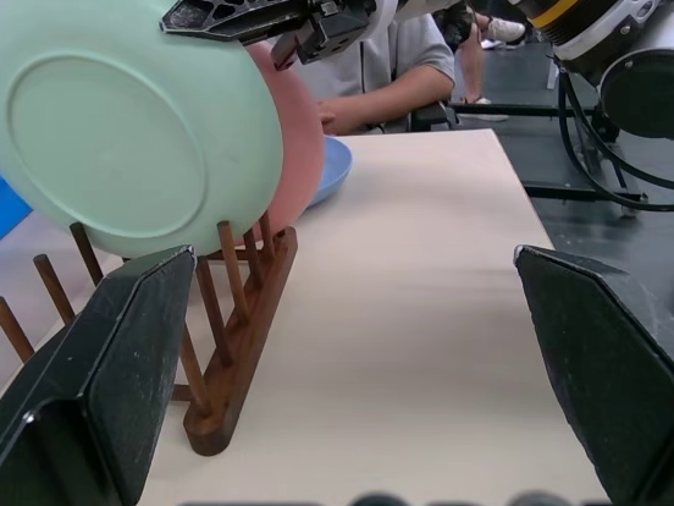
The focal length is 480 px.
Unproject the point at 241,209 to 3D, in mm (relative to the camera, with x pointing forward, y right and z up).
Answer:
(285, -58, 26)

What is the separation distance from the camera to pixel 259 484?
0.25 metres

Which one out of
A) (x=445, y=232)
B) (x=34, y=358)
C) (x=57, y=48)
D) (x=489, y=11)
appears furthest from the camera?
(x=445, y=232)

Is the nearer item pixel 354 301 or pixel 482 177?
pixel 354 301

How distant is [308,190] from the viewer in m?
0.38

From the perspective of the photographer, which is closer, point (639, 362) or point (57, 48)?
point (639, 362)

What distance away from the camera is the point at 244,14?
21.5 cm

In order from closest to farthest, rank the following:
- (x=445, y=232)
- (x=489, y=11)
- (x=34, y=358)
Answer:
1. (x=34, y=358)
2. (x=489, y=11)
3. (x=445, y=232)

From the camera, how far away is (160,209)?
28.4cm

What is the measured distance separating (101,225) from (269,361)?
0.14 m

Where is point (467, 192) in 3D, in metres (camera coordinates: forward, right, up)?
(0.497, 0.133, 0.062)

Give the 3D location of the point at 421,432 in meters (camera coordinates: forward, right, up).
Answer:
(0.267, 0.046, -0.098)

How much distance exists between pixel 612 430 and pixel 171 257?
7.9cm

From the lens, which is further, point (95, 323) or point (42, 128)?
point (42, 128)

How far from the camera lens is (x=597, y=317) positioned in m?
0.08

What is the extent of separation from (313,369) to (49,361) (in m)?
0.26

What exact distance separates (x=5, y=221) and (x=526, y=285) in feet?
1.78

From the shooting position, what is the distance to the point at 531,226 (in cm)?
43.1

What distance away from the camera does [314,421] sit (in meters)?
0.28

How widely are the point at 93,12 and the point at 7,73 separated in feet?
0.21

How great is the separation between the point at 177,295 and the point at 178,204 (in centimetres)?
20.4

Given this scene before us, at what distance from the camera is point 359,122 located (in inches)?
36.13

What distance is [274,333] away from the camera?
33.9 centimetres
